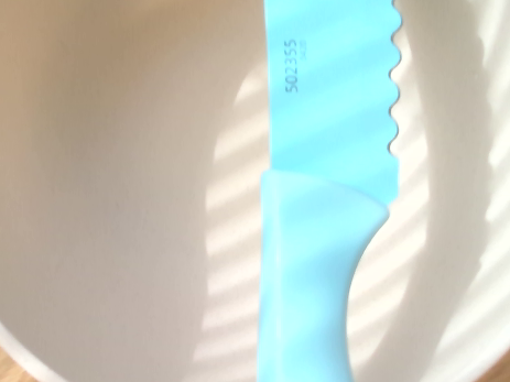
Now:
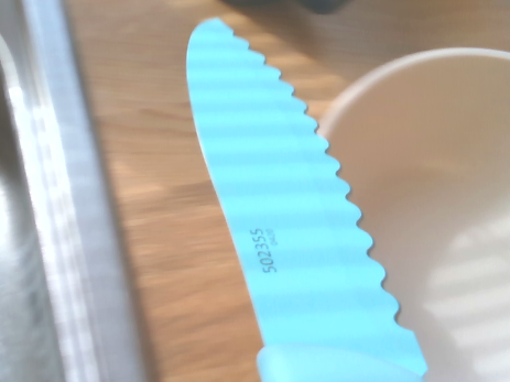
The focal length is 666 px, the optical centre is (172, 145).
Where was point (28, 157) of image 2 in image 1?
out of view
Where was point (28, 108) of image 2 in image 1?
out of view
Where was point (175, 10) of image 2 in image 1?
out of view
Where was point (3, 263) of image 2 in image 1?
out of view
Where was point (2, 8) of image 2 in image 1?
out of view
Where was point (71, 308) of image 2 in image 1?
out of view
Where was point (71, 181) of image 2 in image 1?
out of view
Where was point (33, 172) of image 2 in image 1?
out of view
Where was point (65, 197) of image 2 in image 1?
out of view
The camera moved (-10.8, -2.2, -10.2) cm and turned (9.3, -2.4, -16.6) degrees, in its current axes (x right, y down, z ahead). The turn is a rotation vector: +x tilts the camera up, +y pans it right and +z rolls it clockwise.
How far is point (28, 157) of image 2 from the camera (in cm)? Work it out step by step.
Match in image 1: out of view, so can't triangulate
Depth ≈ 39.4 cm
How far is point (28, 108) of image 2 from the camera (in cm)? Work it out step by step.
Match in image 1: out of view, so can't triangulate
Depth ≈ 41.0 cm
